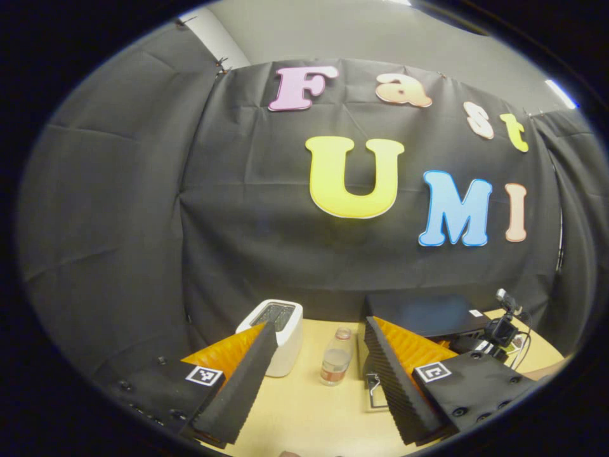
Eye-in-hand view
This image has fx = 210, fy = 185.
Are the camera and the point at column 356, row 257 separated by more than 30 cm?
Yes
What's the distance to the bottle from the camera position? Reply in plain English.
The depth is 35.0 cm.
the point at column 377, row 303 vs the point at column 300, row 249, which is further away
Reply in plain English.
The point at column 300, row 249 sits farther back.
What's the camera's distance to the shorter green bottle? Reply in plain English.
I can't tell, because I don't see any shorter green bottle.
